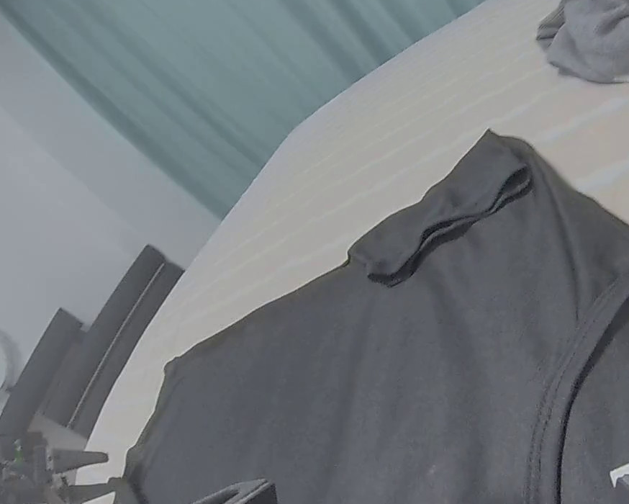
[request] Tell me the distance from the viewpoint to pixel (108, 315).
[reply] approximately 213cm
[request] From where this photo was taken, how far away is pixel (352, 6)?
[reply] approximately 144cm
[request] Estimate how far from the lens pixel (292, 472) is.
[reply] approximately 22cm
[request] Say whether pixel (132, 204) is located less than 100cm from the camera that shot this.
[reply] no
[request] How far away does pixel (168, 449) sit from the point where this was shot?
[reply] approximately 39cm
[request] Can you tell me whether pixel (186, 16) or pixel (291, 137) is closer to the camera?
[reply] pixel (291, 137)
